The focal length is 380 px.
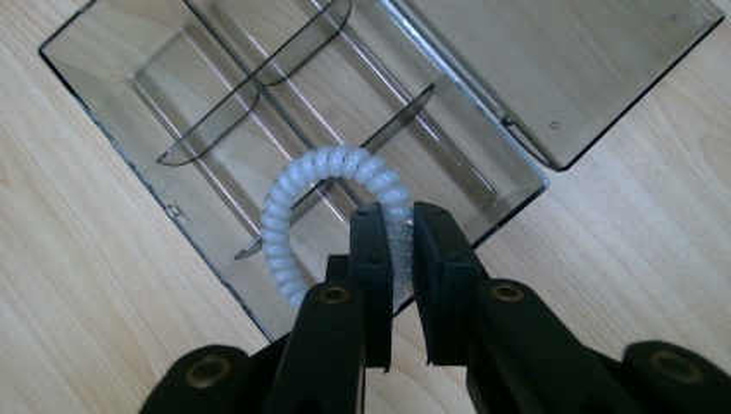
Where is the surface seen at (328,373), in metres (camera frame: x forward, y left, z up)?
(0.053, 0.005, -0.024)

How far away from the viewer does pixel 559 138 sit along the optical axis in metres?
0.184

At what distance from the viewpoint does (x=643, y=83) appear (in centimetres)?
18.3

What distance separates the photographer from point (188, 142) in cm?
18.0

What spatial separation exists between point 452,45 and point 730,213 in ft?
0.512

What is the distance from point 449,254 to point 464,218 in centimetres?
11.5

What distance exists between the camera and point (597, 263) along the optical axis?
0.183 metres

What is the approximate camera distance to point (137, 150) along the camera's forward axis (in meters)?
0.171

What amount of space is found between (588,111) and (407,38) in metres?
0.097

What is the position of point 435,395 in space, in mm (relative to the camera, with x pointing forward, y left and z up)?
(188, -35, -95)

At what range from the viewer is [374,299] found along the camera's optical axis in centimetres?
7.7

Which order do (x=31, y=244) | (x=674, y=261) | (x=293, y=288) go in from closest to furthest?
(x=293, y=288) → (x=674, y=261) → (x=31, y=244)

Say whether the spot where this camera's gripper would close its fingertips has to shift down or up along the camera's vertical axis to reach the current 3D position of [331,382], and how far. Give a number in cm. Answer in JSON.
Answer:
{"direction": "down", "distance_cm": 1.7}

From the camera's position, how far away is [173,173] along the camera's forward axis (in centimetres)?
20.0

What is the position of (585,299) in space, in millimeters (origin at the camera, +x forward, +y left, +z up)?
(183, -108, -45)

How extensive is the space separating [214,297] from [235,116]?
96 mm

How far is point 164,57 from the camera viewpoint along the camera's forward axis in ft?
0.662

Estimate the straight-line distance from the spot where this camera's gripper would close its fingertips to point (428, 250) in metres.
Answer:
0.029

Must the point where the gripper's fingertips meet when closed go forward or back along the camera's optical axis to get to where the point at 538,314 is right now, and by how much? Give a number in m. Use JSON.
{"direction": "back", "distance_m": 0.049}

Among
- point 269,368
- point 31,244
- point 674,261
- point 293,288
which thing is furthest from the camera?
point 31,244

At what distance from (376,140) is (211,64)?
0.332 ft

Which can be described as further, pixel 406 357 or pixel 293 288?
pixel 406 357

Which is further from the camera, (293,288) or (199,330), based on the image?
(199,330)

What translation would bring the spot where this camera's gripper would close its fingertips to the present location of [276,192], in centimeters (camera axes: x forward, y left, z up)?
(0.3, 3.6, 1.1)

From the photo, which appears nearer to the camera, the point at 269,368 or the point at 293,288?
the point at 269,368

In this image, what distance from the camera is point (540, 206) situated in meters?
0.186
